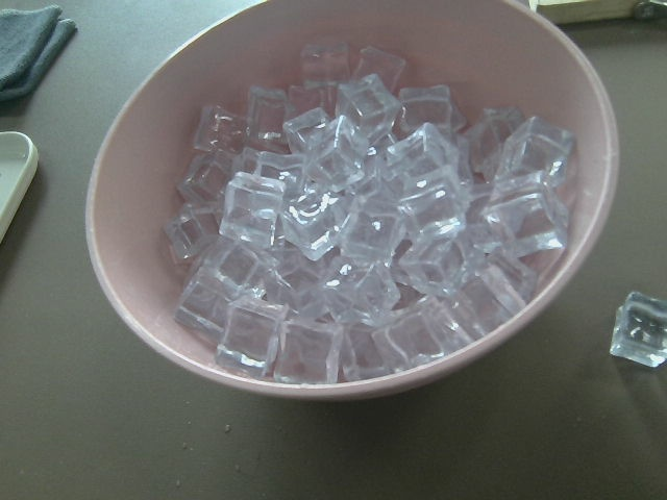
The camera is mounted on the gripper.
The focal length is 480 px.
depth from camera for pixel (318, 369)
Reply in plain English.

I'd say 0.185 m.

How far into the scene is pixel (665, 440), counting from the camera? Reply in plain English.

Approximately 0.200 m.

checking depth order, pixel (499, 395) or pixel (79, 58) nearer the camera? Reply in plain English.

That's pixel (499, 395).

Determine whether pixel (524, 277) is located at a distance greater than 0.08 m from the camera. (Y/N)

Y

